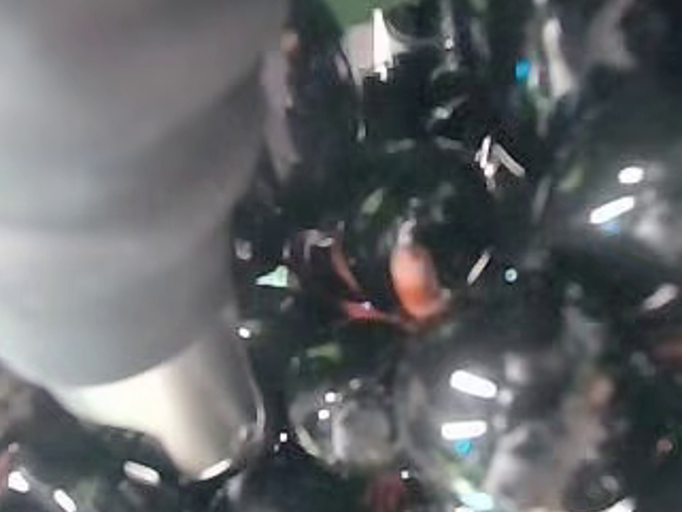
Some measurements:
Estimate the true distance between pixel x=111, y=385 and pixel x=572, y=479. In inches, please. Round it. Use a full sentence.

In the real scene, pixel x=111, y=385 and pixel x=572, y=479 are separated by 2 inches, point to point.

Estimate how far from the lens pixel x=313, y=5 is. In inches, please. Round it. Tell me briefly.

Pixel x=313, y=5 is at a depth of 3 inches.

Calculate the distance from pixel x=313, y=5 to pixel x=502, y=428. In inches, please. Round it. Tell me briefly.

From pixel x=313, y=5 to pixel x=502, y=428 it is 2 inches.

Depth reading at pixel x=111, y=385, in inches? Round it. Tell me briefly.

By my estimate, pixel x=111, y=385 is 3 inches from the camera.

